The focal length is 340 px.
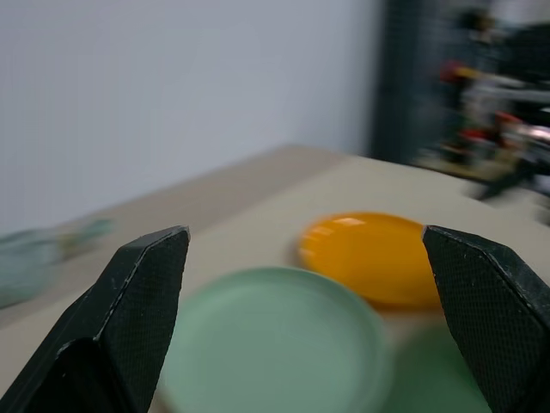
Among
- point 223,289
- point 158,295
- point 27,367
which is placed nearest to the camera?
point 27,367

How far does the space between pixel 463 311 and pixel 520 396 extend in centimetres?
2.1

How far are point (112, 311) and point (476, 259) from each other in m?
0.076

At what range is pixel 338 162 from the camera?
2.670ft

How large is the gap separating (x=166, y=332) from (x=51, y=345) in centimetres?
2.9

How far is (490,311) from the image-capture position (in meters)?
0.071

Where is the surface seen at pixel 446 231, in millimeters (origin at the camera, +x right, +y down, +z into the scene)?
(47, 6, 92)

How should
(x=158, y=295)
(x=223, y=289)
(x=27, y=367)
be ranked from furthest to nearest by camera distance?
1. (x=223, y=289)
2. (x=158, y=295)
3. (x=27, y=367)

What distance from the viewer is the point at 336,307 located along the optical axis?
34.9 cm

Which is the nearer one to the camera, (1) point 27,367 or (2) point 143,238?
(1) point 27,367

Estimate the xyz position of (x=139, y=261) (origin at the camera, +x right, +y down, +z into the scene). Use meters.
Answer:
(-0.028, 0.011, 0.070)

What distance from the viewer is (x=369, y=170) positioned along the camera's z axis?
768 mm

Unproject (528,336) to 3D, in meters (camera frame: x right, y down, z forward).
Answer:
(0.046, 0.023, 0.061)

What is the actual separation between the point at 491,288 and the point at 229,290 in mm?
337

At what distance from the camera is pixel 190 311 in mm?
361

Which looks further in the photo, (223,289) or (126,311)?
(223,289)

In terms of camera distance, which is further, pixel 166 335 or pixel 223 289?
pixel 223 289

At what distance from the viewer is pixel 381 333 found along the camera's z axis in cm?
31.7

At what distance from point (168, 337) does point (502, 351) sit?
7.4 cm

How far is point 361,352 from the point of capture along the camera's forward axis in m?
0.301

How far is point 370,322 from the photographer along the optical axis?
0.329 metres

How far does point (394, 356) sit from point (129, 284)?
0.946 ft

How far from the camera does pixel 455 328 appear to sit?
0.085 metres
